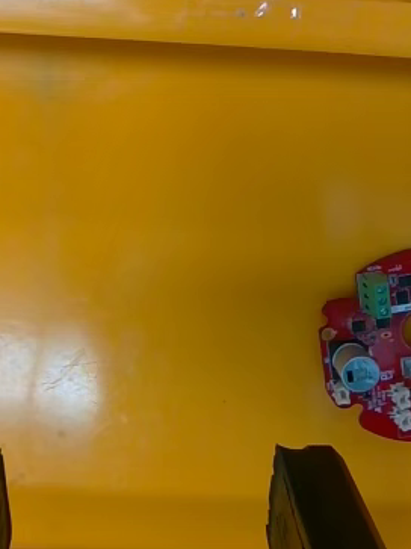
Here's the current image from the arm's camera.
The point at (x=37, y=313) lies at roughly 266 millimetres from the camera.
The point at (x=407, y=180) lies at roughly 253 millimetres from the camera.
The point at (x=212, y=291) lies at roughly 269 millimetres from the camera.
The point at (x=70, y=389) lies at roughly 286 millimetres from the camera.
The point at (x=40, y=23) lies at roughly 152 millimetres from the camera.
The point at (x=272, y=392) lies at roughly 296 millimetres from the camera.
